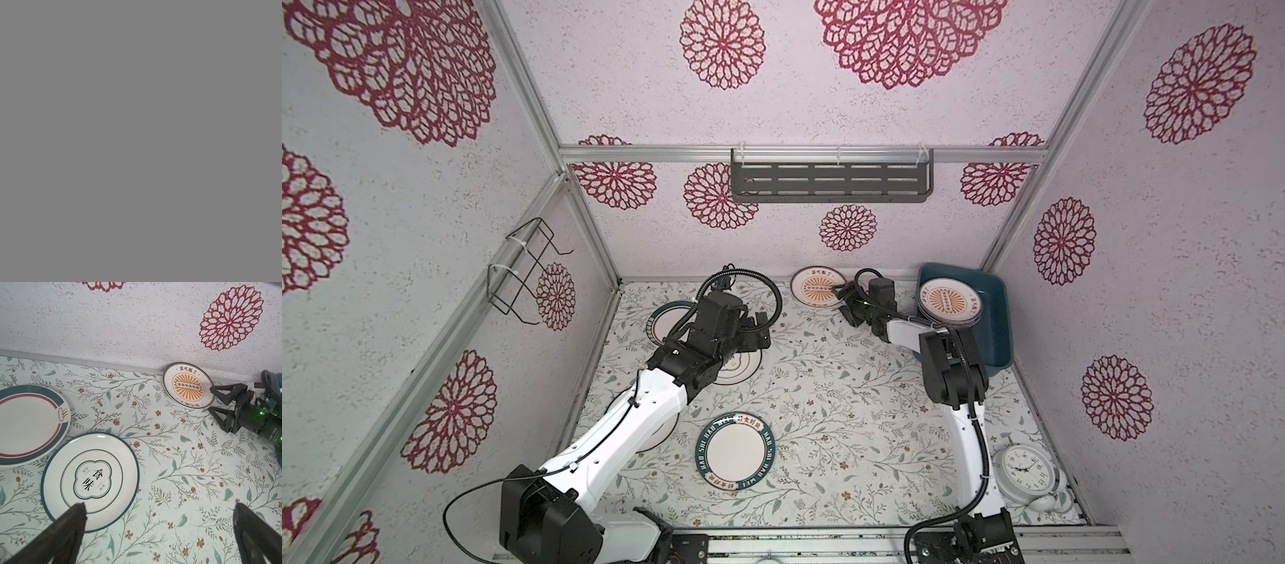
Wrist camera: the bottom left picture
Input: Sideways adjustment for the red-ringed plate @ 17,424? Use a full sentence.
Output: The side-to-side move that centers the gripper on the red-ringed plate @ 17,424 is 29.6cm to the left.
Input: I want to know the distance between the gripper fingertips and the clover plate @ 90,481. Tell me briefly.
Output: Distance from the fingertips to the clover plate @ 90,481: 27.1cm.
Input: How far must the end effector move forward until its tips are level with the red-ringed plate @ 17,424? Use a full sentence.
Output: Along where the gripper points, the separation between its tips and the red-ringed plate @ 17,424 is 23.9cm.
